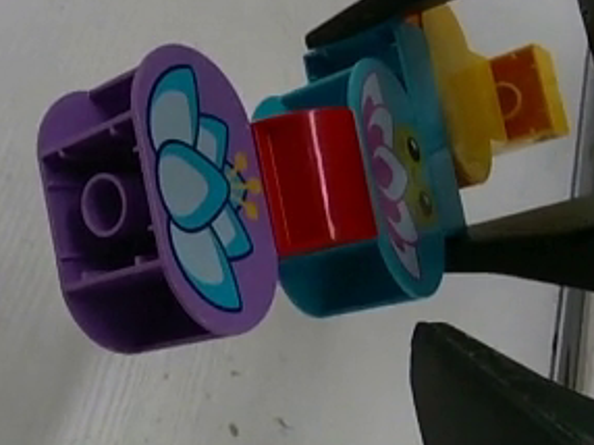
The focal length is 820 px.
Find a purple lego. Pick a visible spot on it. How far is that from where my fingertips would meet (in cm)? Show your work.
Where the fingertips would meet: at (162, 339), depth ≈ 14.9 cm
Purple lego: at (150, 156), depth ≈ 15.8 cm
Forward = object depth − fingertip depth = 15.8 − 14.9 = 0.9 cm
Right of the fingertips ≈ -0.3 cm
Down from the fingertips ≈ -3.4 cm
Total distance = √(forward² + right² + down²) = √(0.9² + (-0.3)² + (-3.4)²) = 3.5 cm
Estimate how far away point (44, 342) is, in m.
0.31
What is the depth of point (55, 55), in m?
0.34
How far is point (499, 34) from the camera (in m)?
0.52
